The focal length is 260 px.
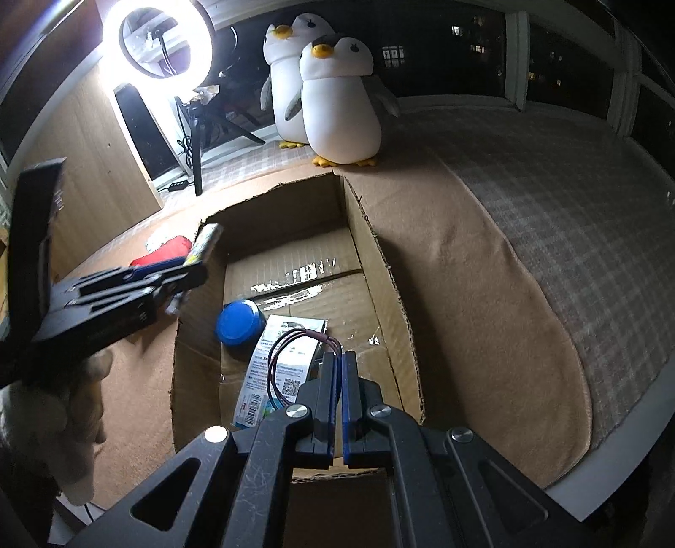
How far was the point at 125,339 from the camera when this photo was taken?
10.92 inches

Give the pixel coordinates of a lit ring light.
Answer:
[157, 40]

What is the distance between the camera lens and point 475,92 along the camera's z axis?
0.473 metres

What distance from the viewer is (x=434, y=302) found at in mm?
225

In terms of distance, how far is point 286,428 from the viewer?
0.068m

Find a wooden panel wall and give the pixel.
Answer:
(88,139)

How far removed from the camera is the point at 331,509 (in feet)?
0.485

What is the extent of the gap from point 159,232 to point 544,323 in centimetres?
52.4

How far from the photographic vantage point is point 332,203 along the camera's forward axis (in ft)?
0.915

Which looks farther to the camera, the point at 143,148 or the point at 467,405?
the point at 143,148

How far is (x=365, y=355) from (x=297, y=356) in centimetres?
5.5

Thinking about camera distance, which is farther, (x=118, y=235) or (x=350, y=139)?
(x=118, y=235)

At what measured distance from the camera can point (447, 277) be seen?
235mm

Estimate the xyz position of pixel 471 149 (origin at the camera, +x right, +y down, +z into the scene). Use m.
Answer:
(0.228, -0.247, 0.356)

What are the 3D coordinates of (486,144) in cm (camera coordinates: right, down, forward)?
(26.9, -26.9, 36.1)

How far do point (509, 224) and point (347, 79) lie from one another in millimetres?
272

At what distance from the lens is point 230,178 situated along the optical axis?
0.439 metres

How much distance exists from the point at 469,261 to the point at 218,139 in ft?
1.977

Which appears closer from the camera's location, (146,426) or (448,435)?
(448,435)
